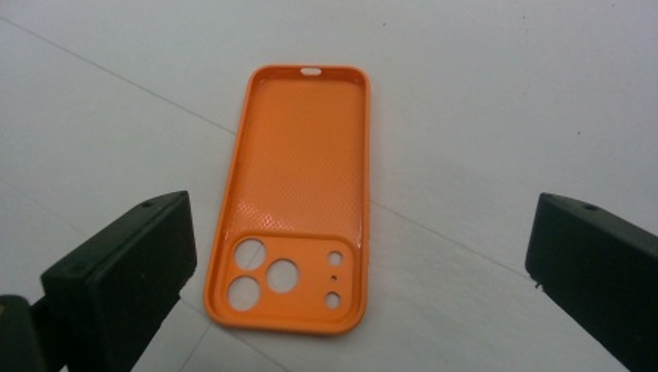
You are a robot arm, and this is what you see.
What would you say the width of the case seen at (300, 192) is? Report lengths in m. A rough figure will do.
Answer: 0.08 m.
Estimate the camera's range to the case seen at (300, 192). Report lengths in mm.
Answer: 187 mm.
